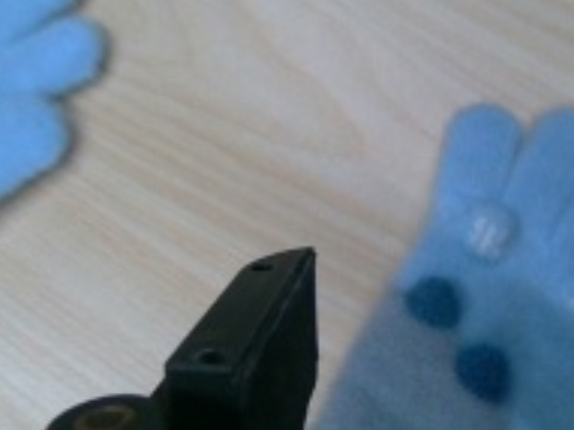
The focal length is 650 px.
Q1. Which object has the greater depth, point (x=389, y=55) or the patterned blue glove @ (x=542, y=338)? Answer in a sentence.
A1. My answer is point (x=389, y=55).

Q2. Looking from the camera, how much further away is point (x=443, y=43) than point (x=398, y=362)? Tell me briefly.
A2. Around 0.032 m, I think.

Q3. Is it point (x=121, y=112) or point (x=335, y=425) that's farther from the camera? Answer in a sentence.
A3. I'd go with point (x=121, y=112).

